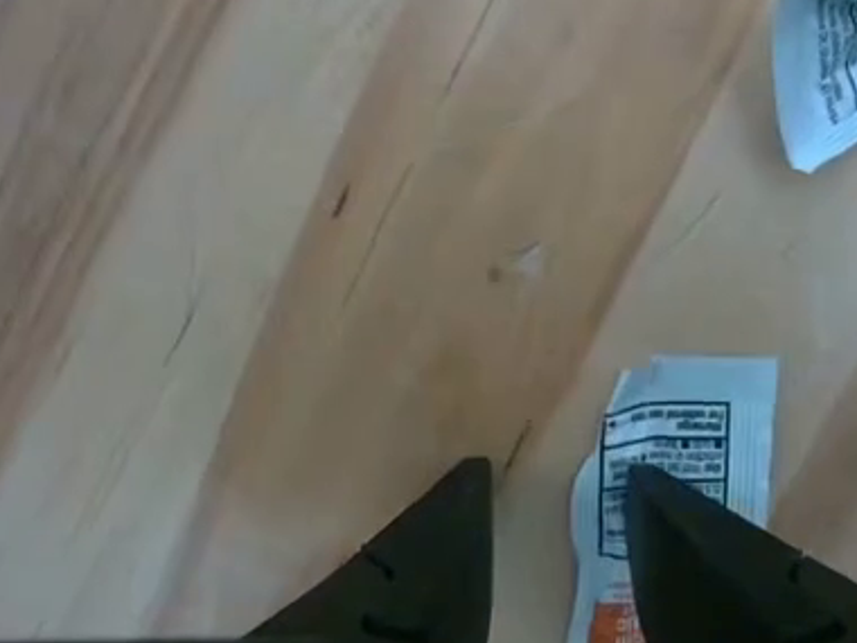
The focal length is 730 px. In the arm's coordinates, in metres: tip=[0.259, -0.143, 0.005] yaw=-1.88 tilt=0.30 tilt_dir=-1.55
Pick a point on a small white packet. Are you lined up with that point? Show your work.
Small white packet: pixel (691, 411)
Where the gripper would land: (551, 482)
Error right in the picture ≈ 0.022 m
Error up in the picture ≈ 0.010 m
Picture right, in the arm's axes = (cos(yaw), sin(yaw)) = (cos(-1.88), sin(-1.88)) = (-0.304, -0.953)
Picture up, in the arm's axes = (-sin(yaw), cos(yaw)) = (0.953, -0.304)
Move = error right × picture right + error up × picture up = 0.022 × (-0.304, -0.953) + 0.010 × (0.953, -0.304) = (0.003, -0.024) m
New position = tip + move = (0.259, -0.143) + (0.003, -0.024) = (0.262, -0.167) m
Length of the move = √(0.003² + (-0.024)²) = 0.024 m
Lined up (within 0.02 m)? 0.024 ≥ 0.02, so no
